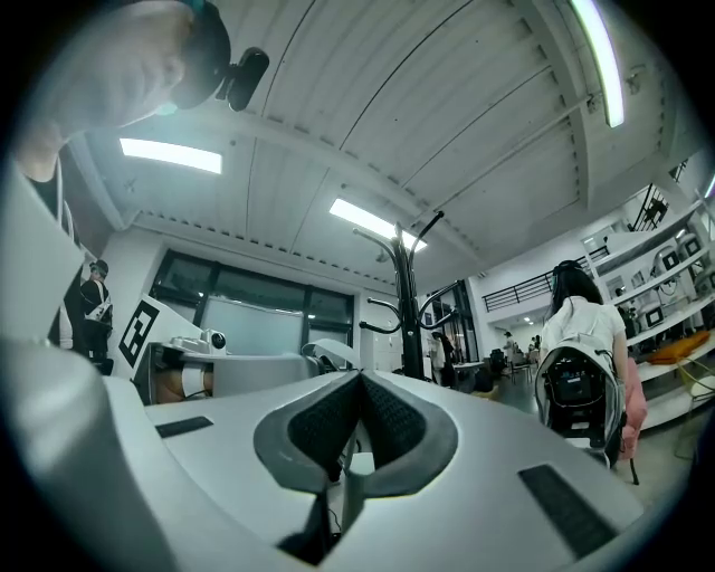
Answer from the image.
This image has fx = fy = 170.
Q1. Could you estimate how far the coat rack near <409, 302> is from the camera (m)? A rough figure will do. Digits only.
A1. 0.5

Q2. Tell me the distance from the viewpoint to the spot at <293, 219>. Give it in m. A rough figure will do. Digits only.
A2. 2.0

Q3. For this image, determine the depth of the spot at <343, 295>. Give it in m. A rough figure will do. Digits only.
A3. 3.6

